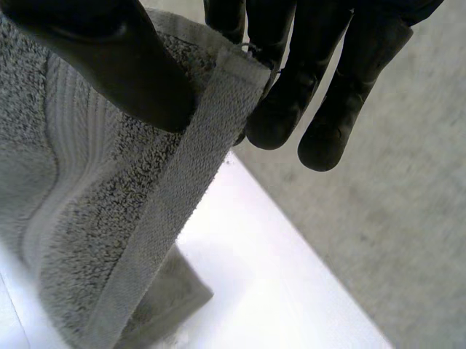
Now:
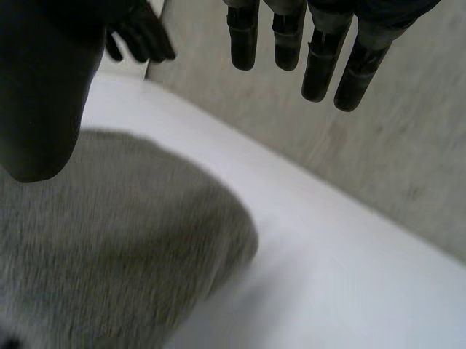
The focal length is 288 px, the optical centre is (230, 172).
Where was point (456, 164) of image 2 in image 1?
[319, 171]
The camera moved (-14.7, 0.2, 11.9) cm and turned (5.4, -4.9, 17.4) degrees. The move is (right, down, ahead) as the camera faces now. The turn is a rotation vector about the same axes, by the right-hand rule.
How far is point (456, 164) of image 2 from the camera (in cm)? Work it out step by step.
In image 1: (319, 171)
Lens distortion: small
Without the rotation = (319, 171) rotated by (-5.4, 4.9, -17.4) degrees = (346, 167)
Parallax in x = 346 - 456 = -110 px
Pixels from centre = 346 - 230 = 116 px
Depth = (focal length * move right - pixels from centre * move ahead) / parallax = (288 * (-14.7) - 116 * 11.9) / (-110) = (-4233.6 - 1380.4) / (-110) = -5614 / (-110) = 51.0 cm
